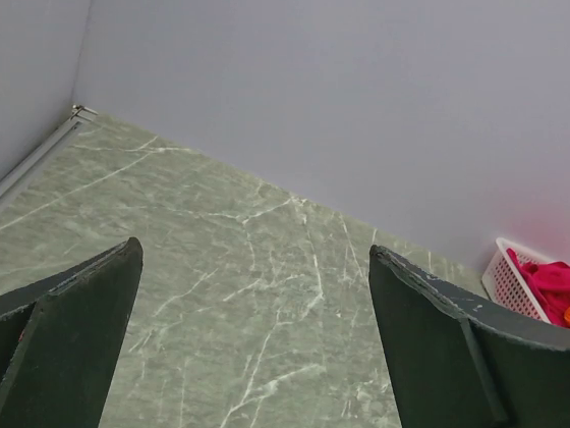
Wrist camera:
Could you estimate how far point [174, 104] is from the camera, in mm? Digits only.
746

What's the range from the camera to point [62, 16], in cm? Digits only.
56.7

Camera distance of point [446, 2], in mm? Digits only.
638

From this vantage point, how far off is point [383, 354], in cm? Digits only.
62.7

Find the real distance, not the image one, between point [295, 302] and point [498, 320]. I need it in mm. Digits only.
553

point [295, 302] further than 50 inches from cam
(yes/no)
no

